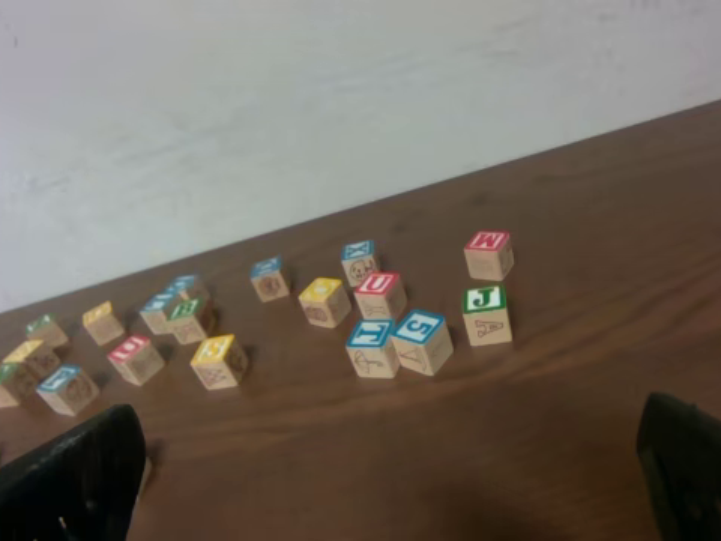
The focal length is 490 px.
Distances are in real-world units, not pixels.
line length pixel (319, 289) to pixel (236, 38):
30.3 cm.
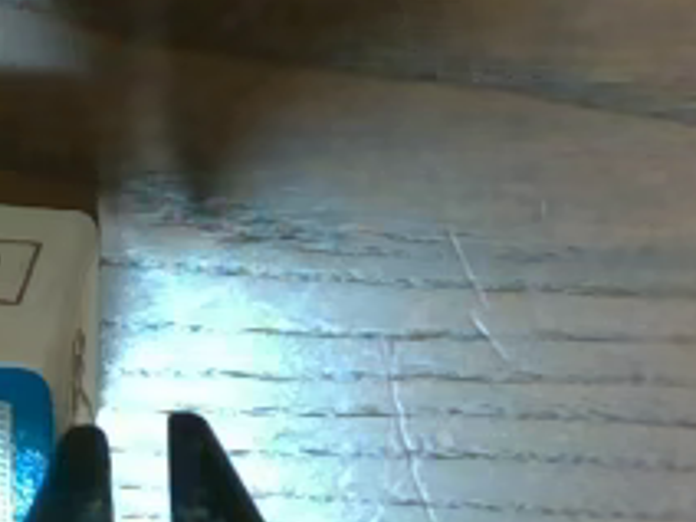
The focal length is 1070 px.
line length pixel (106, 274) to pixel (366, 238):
2.8 cm.
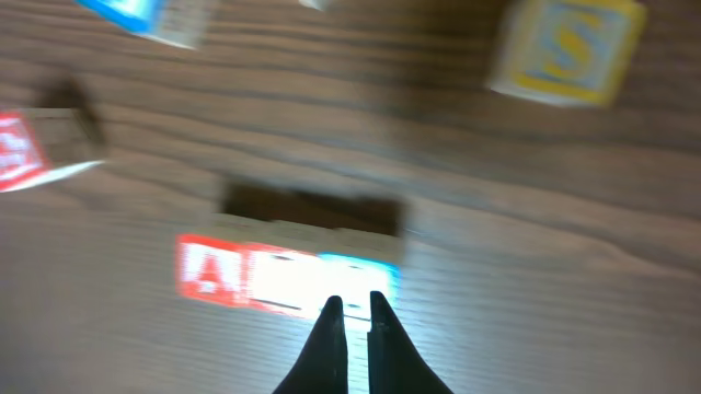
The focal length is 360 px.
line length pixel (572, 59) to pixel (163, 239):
19.1 cm.
